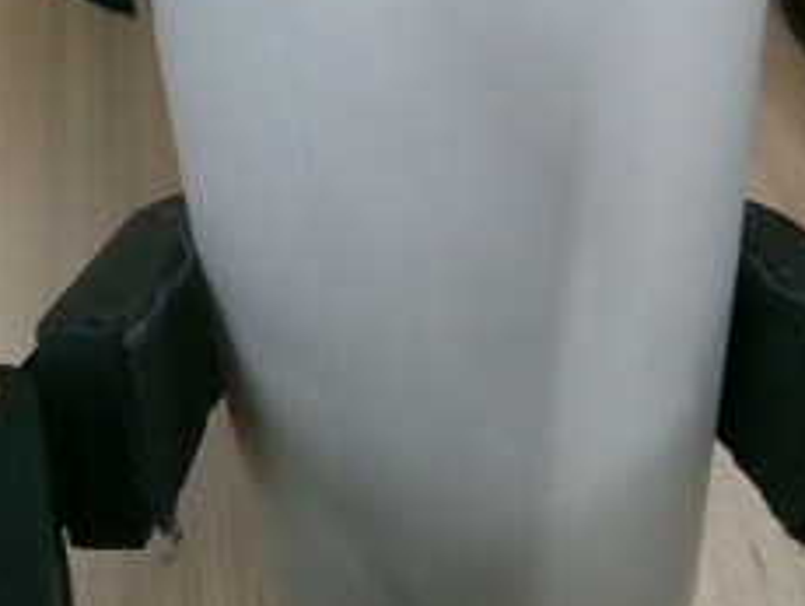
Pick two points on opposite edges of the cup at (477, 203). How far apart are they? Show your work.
True span: about 5.1 cm
Edges: (190, 203), (740, 203)
Span in the image = 740 - 190 = 550 px
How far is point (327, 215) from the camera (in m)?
0.062
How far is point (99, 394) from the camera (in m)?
0.066
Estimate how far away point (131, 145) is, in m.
0.203
